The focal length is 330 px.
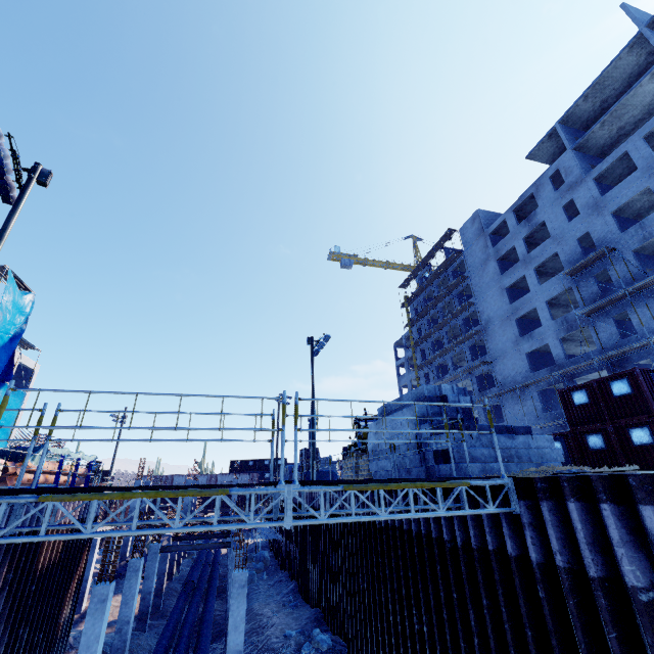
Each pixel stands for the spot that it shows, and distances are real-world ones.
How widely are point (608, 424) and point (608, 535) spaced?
62.7ft

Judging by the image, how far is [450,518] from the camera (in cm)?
758

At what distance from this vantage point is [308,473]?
26188 mm

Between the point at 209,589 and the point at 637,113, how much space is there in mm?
50274

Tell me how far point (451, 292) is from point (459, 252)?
18.5 ft

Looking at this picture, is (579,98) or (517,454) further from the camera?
(579,98)

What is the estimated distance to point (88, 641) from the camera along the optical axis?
1149 centimetres

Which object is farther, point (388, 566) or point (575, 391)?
point (575, 391)

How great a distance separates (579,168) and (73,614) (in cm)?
4844

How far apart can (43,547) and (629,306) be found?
38255mm

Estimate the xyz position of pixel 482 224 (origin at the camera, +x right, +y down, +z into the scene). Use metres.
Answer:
(20.30, -13.38, 42.59)

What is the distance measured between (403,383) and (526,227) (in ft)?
107

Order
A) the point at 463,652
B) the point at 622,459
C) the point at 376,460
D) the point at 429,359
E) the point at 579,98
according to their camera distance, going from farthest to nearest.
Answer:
the point at 429,359, the point at 579,98, the point at 622,459, the point at 376,460, the point at 463,652

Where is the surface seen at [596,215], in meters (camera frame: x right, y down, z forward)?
(23.43, -9.74, 28.45)

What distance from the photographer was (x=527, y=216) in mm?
39219

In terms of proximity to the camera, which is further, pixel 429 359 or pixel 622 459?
pixel 429 359

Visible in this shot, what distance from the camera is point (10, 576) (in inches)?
433

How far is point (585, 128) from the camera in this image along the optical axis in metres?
33.7

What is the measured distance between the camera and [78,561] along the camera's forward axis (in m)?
16.2

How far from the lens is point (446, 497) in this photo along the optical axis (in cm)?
777

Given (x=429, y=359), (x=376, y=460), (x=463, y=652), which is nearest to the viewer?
(x=463, y=652)

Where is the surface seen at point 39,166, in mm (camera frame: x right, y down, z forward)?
(-11106, -6214, 12625)

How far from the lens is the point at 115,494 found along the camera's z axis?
430 cm
